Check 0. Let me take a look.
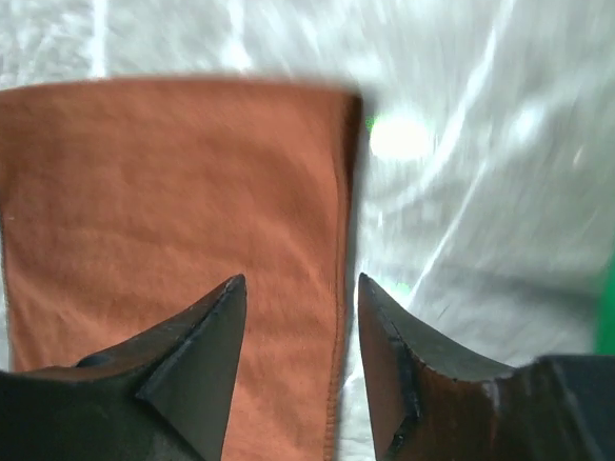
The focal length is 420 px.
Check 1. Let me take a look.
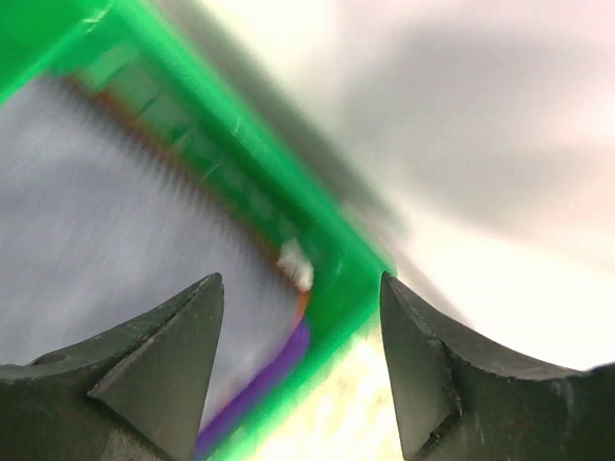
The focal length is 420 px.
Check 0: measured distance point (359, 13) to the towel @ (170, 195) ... 15 cm
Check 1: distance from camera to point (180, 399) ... 10 cm
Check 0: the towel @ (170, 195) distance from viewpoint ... 26 cm
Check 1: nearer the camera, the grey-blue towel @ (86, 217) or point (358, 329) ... the grey-blue towel @ (86, 217)
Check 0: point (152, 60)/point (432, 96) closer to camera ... point (432, 96)
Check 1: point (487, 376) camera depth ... 6 cm
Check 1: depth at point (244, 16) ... 20 cm
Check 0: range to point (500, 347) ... 19 cm
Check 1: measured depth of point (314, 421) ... 29 cm
